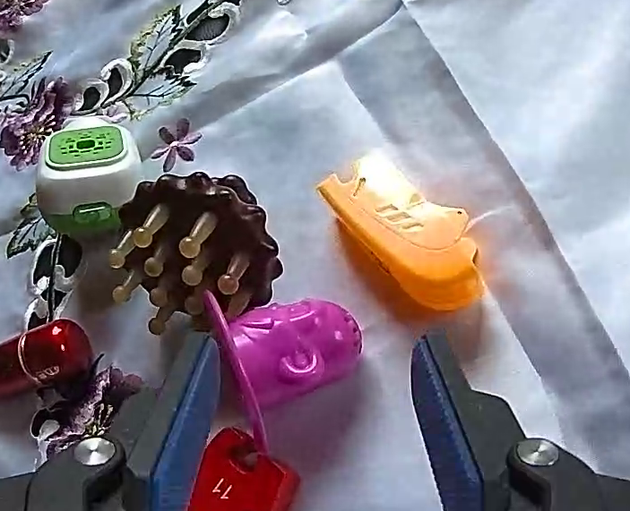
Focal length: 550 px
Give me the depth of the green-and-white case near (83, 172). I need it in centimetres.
It's 21.9 centimetres away.

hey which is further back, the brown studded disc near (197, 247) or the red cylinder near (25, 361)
The red cylinder lies farther out.

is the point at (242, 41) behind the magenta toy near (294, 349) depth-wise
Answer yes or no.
yes

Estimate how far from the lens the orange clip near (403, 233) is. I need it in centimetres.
Somewhere near 18.1 centimetres.

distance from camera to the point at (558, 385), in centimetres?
It's 16.3 centimetres away.

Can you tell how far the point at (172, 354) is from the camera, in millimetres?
Somewhere near 217 millimetres.

